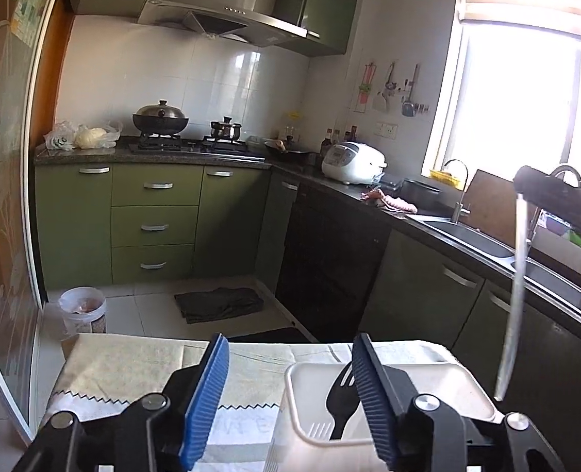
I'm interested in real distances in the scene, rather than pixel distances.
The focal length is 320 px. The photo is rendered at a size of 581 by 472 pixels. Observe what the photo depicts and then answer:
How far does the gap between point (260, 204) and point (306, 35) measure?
44.11 inches

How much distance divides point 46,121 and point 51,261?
790 mm

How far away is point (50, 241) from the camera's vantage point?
1250 mm

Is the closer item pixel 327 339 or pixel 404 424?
pixel 404 424

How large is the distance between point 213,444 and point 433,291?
0.891m

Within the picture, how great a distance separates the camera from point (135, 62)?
1590 mm

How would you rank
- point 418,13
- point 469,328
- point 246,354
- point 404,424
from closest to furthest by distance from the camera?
point 404,424 < point 246,354 < point 469,328 < point 418,13

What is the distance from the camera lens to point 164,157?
1.433 m

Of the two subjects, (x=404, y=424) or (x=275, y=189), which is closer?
(x=404, y=424)

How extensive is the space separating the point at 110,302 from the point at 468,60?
2423mm

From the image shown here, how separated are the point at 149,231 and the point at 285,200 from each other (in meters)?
0.735

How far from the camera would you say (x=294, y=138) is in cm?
227.9

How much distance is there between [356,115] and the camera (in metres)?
1.955

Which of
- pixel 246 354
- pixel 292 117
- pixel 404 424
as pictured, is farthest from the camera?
pixel 292 117

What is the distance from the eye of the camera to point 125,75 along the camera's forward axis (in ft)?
5.213

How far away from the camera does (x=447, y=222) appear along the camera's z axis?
4.195ft

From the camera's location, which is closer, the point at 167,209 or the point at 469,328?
the point at 469,328

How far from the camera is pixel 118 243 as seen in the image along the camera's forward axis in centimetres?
146.9

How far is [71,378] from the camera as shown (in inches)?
10.92

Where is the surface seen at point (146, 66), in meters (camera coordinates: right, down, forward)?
(-0.888, -1.085, 1.640)

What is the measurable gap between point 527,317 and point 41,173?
191.8 cm

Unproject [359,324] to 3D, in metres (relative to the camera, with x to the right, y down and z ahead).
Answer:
(0.285, 0.362, 1.248)

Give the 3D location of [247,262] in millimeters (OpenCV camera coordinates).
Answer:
(-267, 164, 1971)
